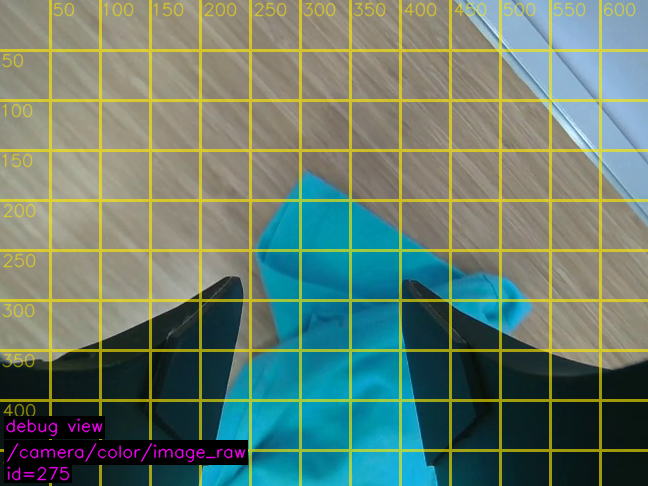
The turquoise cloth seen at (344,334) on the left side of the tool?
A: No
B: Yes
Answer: A
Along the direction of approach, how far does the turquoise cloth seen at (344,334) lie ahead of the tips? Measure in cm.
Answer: 0.9 centimetres
